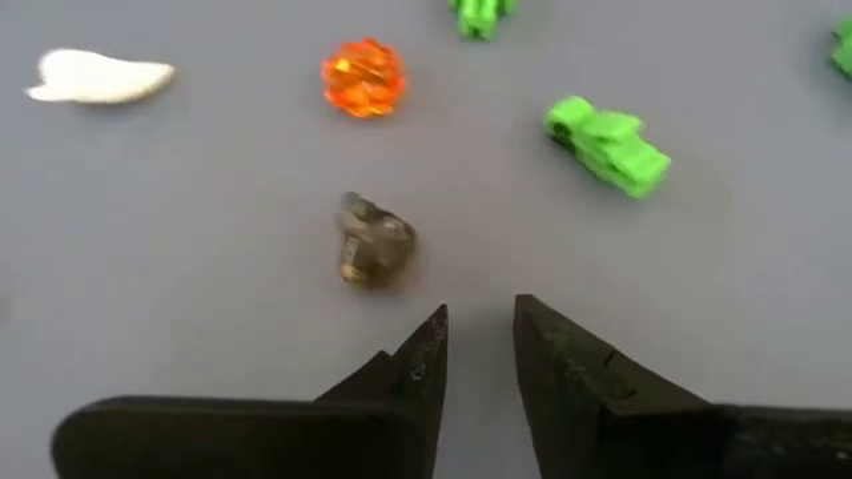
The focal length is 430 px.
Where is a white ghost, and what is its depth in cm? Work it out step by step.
Position in the image: (87, 77)
Endpoints: (99, 103), (101, 55)
Apparent span = sqrt((101 - 99)**2 + (103 - 55)**2) = 48 px
Real span ~ 1.4 cm
Depth = focal length * real span / apparent span = 430 * 1.4 / 48 = 12.5 cm
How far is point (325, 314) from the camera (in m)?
0.110
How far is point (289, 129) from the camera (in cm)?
12.9
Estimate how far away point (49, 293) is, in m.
0.113
